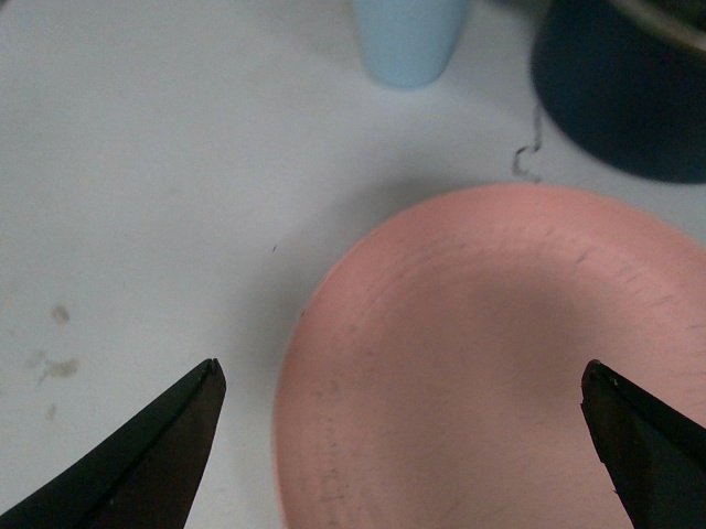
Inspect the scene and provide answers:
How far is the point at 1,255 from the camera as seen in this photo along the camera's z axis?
0.258 m

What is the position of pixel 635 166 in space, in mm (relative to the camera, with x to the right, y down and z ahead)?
(159, -58, 244)

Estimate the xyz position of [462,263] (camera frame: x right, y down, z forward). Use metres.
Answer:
(0.056, -0.004, 0.226)

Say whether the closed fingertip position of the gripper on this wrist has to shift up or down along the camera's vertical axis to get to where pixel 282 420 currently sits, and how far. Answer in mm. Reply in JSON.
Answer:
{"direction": "down", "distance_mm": 42}

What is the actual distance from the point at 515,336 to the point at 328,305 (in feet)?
0.308

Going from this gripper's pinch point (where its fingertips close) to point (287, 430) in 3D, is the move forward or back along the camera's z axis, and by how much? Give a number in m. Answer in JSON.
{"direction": "forward", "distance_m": 0.084}

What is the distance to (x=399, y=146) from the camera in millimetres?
271

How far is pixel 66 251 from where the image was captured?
0.841 feet

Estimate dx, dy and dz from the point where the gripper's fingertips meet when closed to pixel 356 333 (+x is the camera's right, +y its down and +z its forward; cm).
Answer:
(-0.7, 0.9, 11.1)

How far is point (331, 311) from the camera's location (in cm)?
20.4

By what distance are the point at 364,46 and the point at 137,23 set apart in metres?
0.186

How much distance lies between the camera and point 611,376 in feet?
0.302

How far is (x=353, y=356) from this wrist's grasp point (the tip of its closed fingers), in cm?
11.1

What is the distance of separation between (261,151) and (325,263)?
3.49 inches

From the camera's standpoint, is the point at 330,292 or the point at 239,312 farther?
the point at 239,312

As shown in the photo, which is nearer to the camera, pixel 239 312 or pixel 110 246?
pixel 239 312

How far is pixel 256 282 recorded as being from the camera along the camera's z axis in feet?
0.792

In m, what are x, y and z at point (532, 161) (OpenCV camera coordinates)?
(0.107, -0.065, 0.262)

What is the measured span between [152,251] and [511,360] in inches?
8.02

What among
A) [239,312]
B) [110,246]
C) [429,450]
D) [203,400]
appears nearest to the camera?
[203,400]

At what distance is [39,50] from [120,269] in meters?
0.204

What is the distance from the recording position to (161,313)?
23.8cm

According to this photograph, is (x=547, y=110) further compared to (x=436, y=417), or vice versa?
(x=547, y=110)

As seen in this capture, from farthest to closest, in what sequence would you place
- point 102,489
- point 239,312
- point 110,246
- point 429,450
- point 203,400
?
1. point 110,246
2. point 239,312
3. point 429,450
4. point 203,400
5. point 102,489

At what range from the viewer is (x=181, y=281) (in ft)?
0.802

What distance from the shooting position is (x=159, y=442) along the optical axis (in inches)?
2.89

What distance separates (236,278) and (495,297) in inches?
5.45
